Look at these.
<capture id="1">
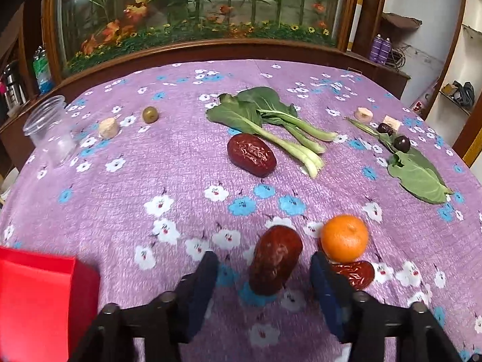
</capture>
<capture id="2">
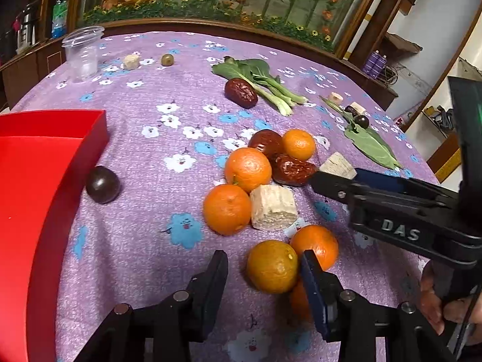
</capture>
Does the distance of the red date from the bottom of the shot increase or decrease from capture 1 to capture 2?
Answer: increase
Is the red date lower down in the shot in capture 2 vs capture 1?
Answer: no
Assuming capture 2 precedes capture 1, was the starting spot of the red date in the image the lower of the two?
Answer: no
